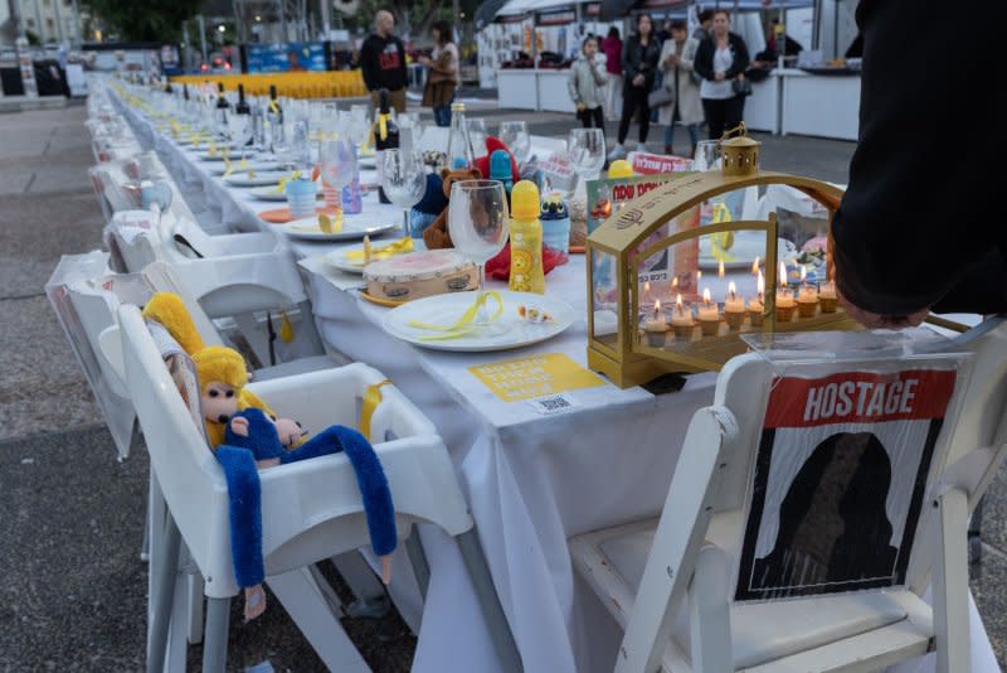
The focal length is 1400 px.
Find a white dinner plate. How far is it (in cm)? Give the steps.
Location: (475, 340)
Edge pixels: (384, 323), (575, 318)
Size in the image = sqrt((575 - 384)**2 + (323 - 318)**2) = 191 px
True size ~ 27.6 cm
Depth = focal length * true size / size in the image = 1400 * 27.6 / 191 = 202.3 cm
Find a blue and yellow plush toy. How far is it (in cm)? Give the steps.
Location: (267, 449)
Edge pixels: (151, 298), (385, 582)
Size in the image = sqrt((385 - 151)**2 + (582 - 298)**2) = 368 px
True size ~ 49.5 cm
Depth = focal length * true size / size in the image = 1400 * 49.5 / 368 = 188.3 cm
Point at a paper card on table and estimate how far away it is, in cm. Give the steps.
Location: (534, 376)
Edge pixels: (472, 374), (597, 376)
Size in the image = sqrt((597 - 472)**2 + (376 - 374)**2) = 125 px
True size ~ 16.4 cm
Depth = focal length * true size / size in the image = 1400 * 16.4 / 125 = 183.7 cm
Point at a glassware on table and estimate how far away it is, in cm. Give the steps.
Location: (478, 232)
Edge pixels: (476, 180), (486, 334)
Size in the image = sqrt((486 - 476)**2 + (334 - 180)**2) = 154 px
True size ~ 22.1 cm
Depth = focal length * true size / size in the image = 1400 * 22.1 / 154 = 200.9 cm
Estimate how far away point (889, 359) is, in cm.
149.2
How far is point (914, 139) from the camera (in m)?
1.451
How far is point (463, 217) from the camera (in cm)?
199.7
